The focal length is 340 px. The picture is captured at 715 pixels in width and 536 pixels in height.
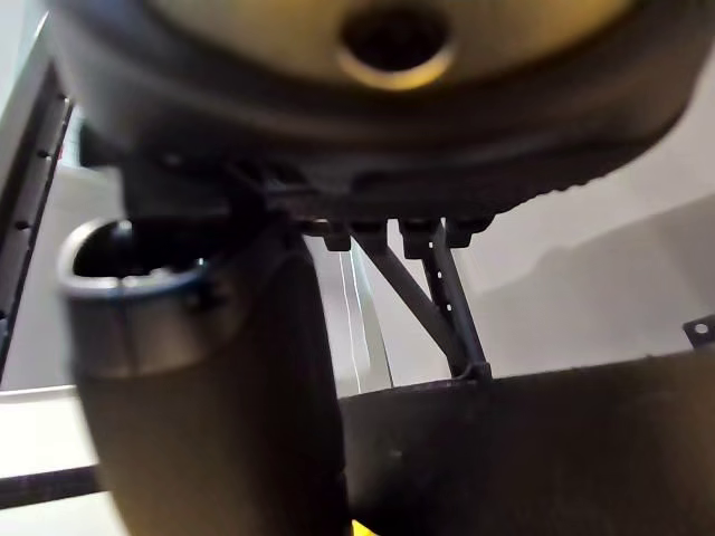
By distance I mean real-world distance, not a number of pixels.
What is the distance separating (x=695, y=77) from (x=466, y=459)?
3.93 inches

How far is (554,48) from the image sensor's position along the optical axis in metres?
0.043

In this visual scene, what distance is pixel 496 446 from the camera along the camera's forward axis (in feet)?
0.295

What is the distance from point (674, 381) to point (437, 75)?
70mm

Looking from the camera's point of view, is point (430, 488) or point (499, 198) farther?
point (430, 488)

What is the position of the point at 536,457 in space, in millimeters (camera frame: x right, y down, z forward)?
(44, 46, 86)

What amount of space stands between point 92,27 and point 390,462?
12.0 centimetres

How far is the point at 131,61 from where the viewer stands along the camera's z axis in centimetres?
4.7

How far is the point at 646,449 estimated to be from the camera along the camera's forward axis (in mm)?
73

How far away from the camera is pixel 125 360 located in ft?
0.156

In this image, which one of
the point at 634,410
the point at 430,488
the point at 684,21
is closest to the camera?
the point at 684,21

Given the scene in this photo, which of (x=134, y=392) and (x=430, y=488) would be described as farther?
(x=430, y=488)

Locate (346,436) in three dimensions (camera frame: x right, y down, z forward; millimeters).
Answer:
(-6, 58, 120)

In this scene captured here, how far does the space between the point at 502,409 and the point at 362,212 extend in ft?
0.210

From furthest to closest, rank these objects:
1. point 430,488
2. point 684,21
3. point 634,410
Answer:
point 430,488 → point 634,410 → point 684,21

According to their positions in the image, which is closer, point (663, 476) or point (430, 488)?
point (663, 476)

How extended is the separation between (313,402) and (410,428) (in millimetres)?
49

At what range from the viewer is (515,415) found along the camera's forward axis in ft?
0.289

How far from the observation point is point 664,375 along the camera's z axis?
0.217ft

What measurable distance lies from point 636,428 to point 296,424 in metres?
0.071

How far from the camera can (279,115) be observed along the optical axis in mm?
50

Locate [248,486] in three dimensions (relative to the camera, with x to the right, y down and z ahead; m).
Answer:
(-0.021, 0.038, 0.061)

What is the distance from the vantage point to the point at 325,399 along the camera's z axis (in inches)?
2.93
